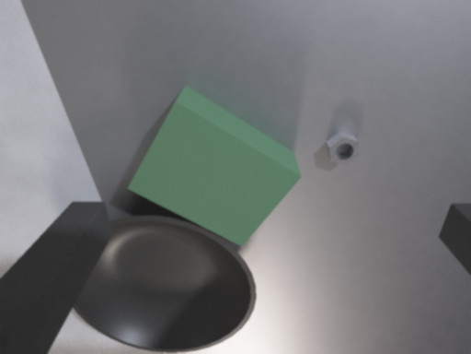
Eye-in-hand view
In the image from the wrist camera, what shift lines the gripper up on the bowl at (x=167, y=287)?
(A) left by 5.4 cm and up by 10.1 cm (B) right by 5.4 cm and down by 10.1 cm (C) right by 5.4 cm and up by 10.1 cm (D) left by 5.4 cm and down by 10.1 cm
D
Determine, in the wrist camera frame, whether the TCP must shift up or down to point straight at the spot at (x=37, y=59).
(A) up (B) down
A
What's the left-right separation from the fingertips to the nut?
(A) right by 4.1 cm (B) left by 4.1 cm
A
